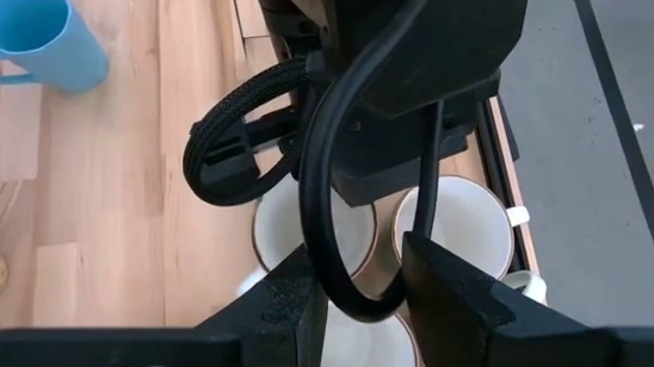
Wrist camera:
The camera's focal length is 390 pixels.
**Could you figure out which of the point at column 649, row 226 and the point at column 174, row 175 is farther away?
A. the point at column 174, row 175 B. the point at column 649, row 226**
B.

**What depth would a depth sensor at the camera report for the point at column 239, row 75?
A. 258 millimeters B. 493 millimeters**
B.

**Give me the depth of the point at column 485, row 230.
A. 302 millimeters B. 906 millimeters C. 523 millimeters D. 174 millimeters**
A.

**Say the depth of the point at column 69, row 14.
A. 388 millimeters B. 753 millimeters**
A.

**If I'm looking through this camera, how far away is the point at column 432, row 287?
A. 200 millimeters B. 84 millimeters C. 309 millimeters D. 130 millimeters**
B.

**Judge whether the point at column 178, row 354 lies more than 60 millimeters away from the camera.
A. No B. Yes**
A.

